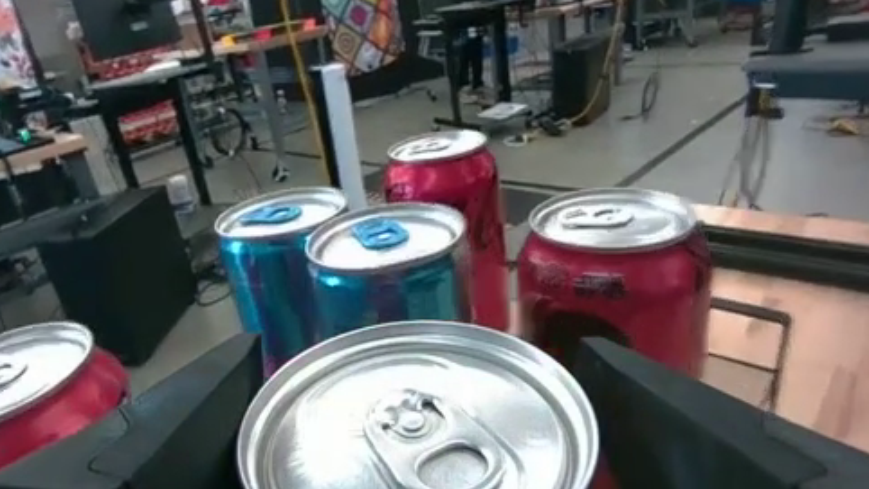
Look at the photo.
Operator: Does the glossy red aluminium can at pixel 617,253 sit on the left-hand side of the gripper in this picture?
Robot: no
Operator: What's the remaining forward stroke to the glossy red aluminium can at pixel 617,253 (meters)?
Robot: 0.075
